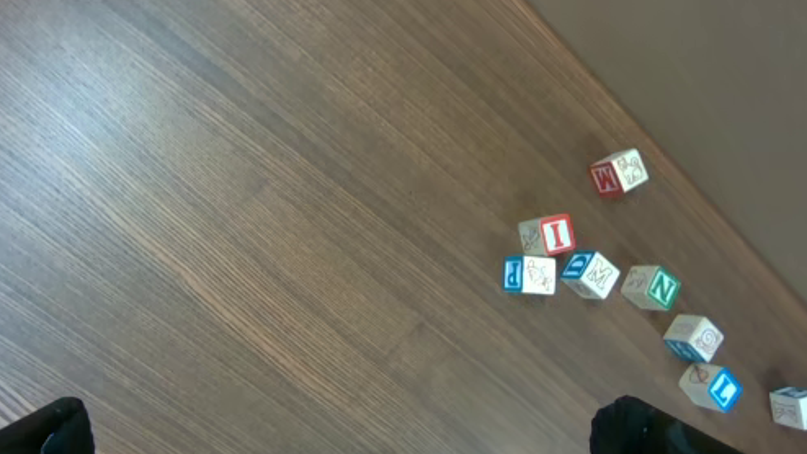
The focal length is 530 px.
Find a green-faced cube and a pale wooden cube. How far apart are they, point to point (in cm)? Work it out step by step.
Green-faced cube: pixel (650, 288), depth ≈ 46.1 cm
Pale wooden cube: pixel (799, 409), depth ≈ 49.7 cm
Offset in the image plane ≈ 20.1 cm
Depth offset = 49.7 − 46.1 = 3.6 cm
Straight-line distance = √(offset in the image plane² + depth offset²) = √(20.1² + 3.6²) = 20.4 cm
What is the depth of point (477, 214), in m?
0.454
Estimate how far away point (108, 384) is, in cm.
36.7
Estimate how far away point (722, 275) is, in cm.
52.2
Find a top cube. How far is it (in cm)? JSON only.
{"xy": [618, 172], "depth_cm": 45.9}
